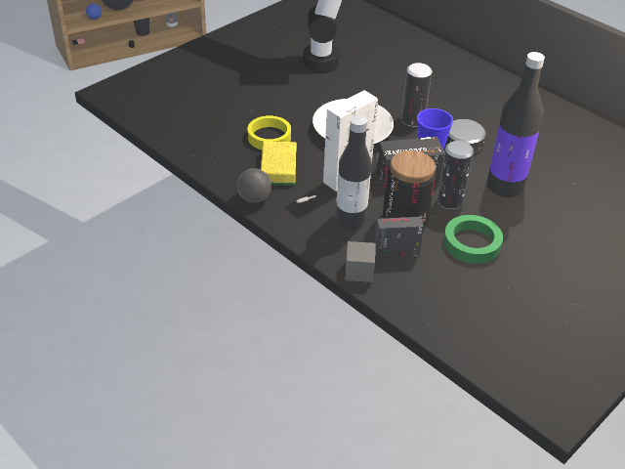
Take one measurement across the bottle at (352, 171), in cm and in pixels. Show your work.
True size ≈ 5.7 cm
Edge pixels: (339, 170), (370, 173)
Size in the image = sqrt((370 - 339)^2 + (173 - 170)^2) = 31 px
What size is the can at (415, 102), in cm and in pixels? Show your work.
True size ≈ 14.0 cm
Edge pixels: (412, 126), (420, 63)
Size in the image = sqrt((420 - 412)^2 + (126 - 63)^2) = 64 px
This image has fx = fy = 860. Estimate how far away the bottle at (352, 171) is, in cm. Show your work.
Distance = focal length * true size / size in the image = 860 * 5.7 / 31 = 158.1 cm
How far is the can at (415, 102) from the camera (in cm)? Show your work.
Distance = focal length * true size / size in the image = 860 * 14.0 / 64 = 188.1 cm
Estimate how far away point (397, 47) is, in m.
2.128
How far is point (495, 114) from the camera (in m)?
1.928
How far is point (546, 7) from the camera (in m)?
1.916
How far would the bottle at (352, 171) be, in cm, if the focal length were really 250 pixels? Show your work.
Distance = focal length * true size / size in the image = 250 * 5.7 / 31 = 46.0 cm
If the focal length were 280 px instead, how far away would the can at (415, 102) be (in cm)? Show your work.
Distance = focal length * true size / size in the image = 280 * 14.0 / 64 = 61.2 cm
